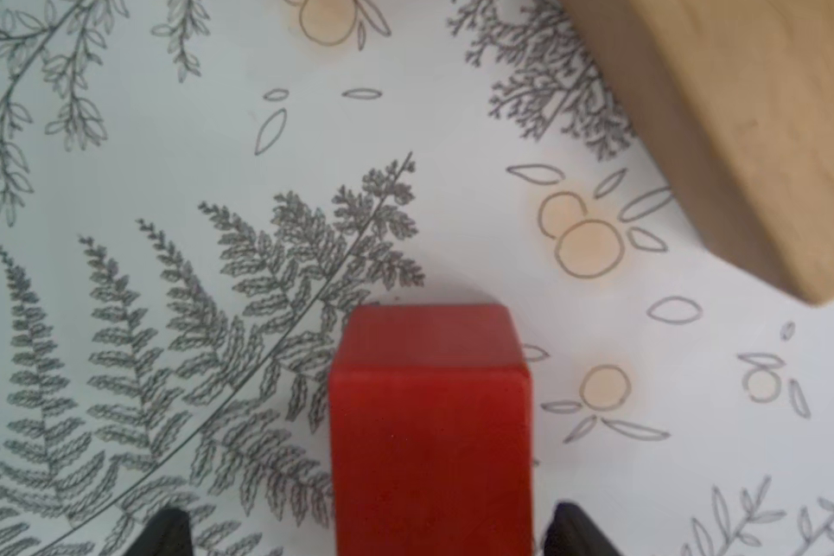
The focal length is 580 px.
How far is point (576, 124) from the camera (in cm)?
10.0
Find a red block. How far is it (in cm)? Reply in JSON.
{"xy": [429, 381], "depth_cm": 7.9}
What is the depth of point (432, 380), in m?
0.079
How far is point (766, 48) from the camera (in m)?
0.068
